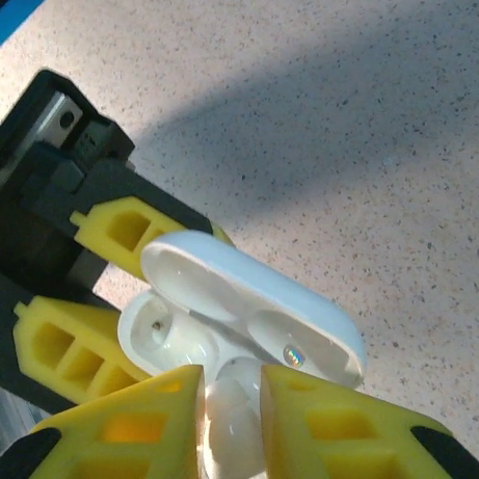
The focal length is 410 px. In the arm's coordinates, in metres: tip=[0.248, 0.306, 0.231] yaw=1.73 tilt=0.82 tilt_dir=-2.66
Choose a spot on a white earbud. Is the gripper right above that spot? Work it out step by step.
White earbud: pixel (233, 432)
Going straight down, the gripper lands at: (233, 384)
Gap right in the picture ≈ 0.000 m
Gap up in the picture ≈ -0.010 m
Picture right, in the arm's axes = (cos(yaw), sin(yaw)) = (cos(1.73), sin(1.73)) = (-0.159, 0.987)
Picture up, in the arm's axes = (-sin(yaw), cos(yaw)) = (-0.987, -0.159)
Move = gap right × picture right + gap up × picture up = 0.000 × (-0.159, 0.987) + (-0.010) × (-0.987, -0.159) = (0.010, 0.002) m
Target = tip + move = (0.248, 0.306) + (0.010, 0.002) = (0.258, 0.308) m
Distance to move = √(0.010² + 0.002²) = 0.010 m
Lined up (within 0.02 m)? 0.010 < 0.02, so yes
